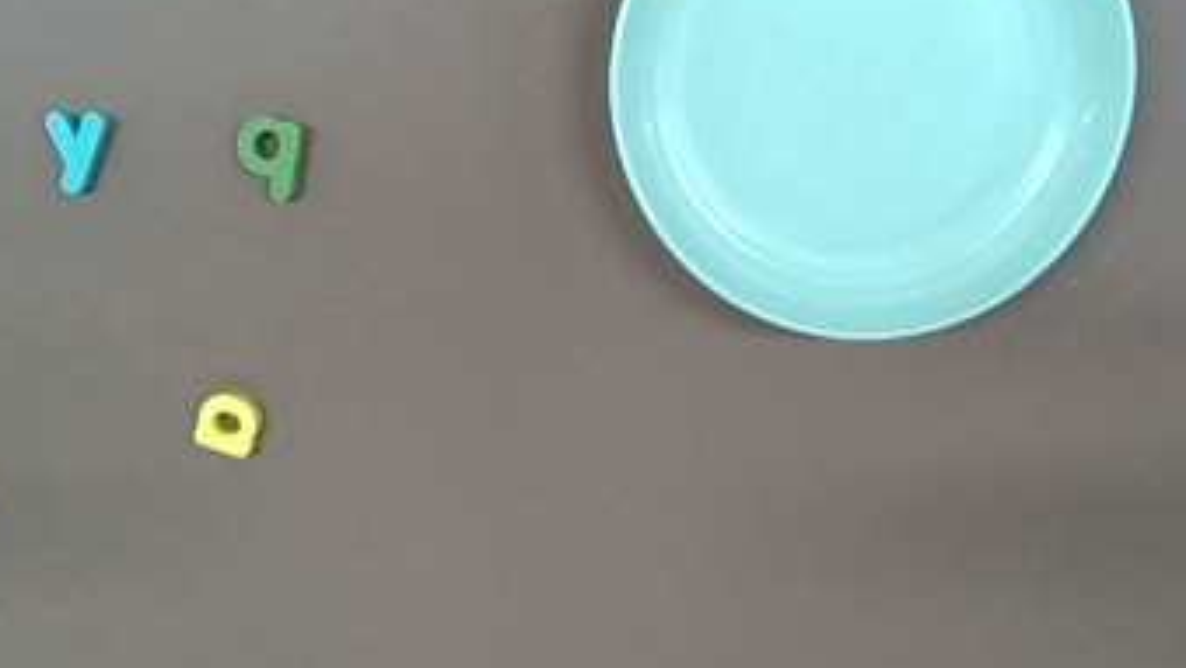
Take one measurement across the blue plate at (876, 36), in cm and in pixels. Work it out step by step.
True span ≈ 19.8 cm
Edge pixels: (610, 75), (1135, 75)
Span in the image = 1135 - 610 = 525 px
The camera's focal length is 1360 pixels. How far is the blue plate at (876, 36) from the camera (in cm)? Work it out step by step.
Distance from the camera = focal length × true span / span in the image = 1360 × 19.8 / 525 = 51.3 cm
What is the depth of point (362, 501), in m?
0.577
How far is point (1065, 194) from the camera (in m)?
0.524
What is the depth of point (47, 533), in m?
0.583
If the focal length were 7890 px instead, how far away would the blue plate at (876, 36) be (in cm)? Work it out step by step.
Distance from the camera = focal length × true span / span in the image = 7890 × 19.8 / 525 = 297.6 cm
